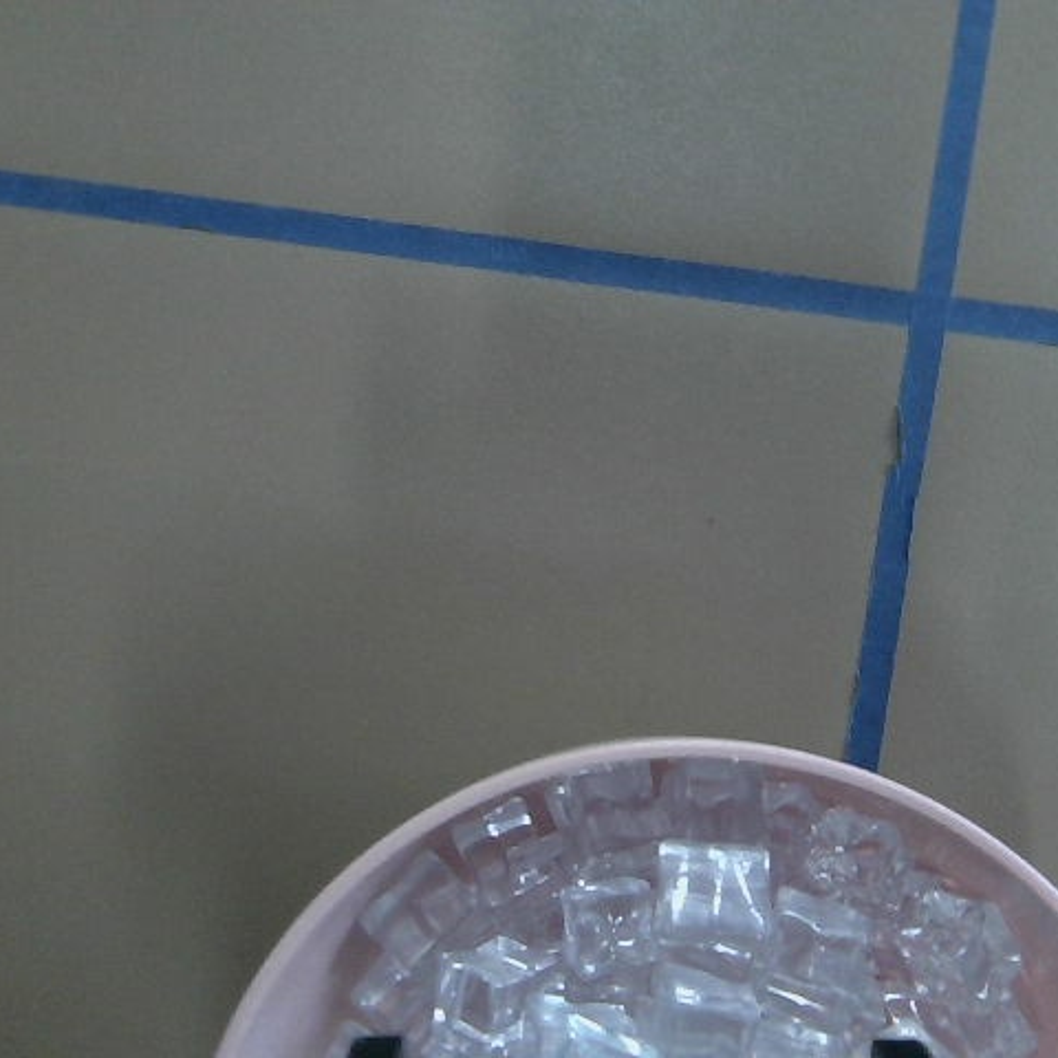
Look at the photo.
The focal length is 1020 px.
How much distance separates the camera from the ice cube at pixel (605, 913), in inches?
9.2 inches
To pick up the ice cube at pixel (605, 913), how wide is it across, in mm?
20 millimeters
